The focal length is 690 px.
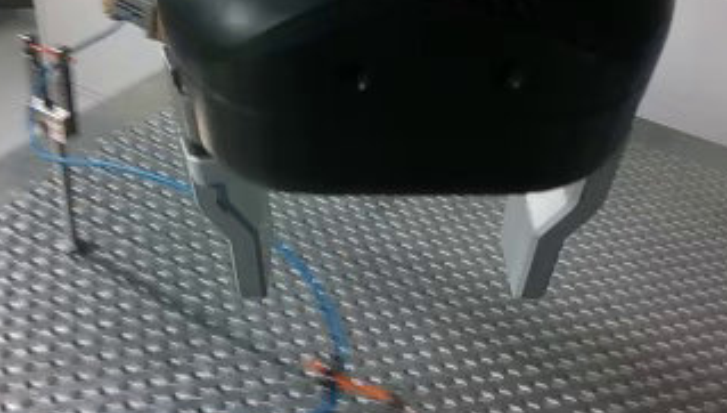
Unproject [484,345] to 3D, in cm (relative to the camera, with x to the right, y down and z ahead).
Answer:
(8.8, 10.2, 50.4)

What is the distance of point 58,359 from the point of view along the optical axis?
0.441m

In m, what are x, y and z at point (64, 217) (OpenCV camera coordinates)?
(-0.218, 0.008, 0.500)

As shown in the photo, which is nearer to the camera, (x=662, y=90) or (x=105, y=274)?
(x=105, y=274)

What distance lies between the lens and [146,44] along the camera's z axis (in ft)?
5.708

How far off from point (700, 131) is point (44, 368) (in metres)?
1.128

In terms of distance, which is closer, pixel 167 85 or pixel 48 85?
pixel 48 85

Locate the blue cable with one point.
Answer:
(308, 284)

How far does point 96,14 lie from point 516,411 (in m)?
1.638

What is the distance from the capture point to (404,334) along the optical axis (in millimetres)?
500

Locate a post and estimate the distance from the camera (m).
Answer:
(53, 119), 0.440 m

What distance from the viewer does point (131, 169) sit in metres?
0.602

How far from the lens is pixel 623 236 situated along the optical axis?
62.8 centimetres

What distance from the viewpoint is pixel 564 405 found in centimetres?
47.0

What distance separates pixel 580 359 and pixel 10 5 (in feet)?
7.158

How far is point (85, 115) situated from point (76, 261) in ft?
0.678

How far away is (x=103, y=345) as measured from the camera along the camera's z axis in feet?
1.491

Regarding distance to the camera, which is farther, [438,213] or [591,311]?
[438,213]

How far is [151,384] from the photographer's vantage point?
43.9 centimetres
